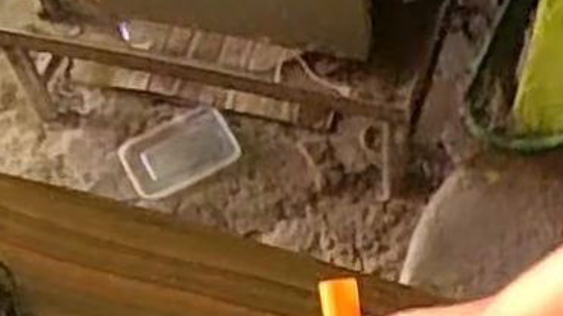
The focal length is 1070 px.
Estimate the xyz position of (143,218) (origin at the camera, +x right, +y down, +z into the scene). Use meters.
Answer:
(-0.090, 0.039, 0.698)

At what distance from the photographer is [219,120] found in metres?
1.721

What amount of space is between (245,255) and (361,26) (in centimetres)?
88.5

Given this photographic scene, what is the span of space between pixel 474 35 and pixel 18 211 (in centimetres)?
130.0

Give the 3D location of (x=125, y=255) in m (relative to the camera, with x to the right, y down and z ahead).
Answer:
(-0.101, 0.063, 0.686)

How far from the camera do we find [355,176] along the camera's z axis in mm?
1679

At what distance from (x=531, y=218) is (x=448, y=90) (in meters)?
0.419

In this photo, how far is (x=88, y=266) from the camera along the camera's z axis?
0.683 metres

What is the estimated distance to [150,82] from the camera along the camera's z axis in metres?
1.759

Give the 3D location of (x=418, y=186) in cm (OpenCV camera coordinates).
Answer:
(20.8, 4.3, 164.1)

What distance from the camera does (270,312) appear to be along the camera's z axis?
66.8 centimetres

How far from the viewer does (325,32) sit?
61.33 inches

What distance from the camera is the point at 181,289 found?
2.217 feet

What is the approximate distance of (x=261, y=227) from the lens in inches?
65.19

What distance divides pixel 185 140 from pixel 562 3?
2.201ft

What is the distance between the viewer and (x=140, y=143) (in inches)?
66.96
